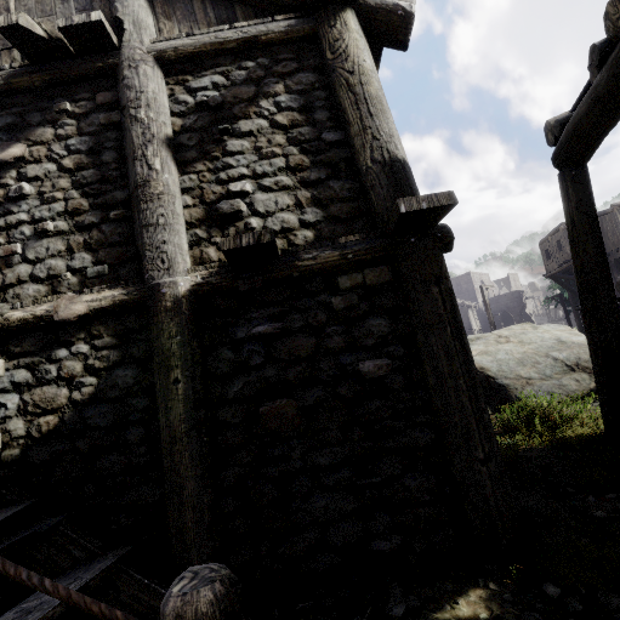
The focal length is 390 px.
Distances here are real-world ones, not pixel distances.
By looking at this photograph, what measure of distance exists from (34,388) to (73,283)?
42.0 inches

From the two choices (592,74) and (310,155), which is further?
(592,74)

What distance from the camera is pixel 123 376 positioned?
3720 mm

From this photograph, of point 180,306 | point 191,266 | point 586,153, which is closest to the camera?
point 180,306

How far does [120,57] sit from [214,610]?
527cm

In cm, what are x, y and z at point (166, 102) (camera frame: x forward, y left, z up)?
(433, 162, 235)

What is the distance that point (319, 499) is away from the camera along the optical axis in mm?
3501

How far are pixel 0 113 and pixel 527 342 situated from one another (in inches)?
523

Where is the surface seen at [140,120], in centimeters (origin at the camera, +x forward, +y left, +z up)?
(414, 183, 205)

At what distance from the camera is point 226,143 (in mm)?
4202

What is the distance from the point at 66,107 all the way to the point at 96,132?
18.8 inches

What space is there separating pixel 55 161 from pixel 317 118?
2.96 metres

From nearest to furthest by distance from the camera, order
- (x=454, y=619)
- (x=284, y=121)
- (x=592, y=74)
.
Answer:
1. (x=454, y=619)
2. (x=284, y=121)
3. (x=592, y=74)

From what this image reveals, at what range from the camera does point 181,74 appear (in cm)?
445

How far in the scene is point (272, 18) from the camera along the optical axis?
14.7ft

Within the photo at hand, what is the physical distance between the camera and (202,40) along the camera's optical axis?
4402 mm

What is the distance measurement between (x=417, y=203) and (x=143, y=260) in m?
2.66

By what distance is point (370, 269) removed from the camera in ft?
12.2

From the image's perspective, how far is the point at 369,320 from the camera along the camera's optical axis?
373 cm

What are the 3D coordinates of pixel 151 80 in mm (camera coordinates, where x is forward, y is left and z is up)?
(4286, 1783, 2577)

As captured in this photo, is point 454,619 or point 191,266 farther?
point 191,266

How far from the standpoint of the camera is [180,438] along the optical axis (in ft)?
11.3

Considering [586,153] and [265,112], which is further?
[586,153]
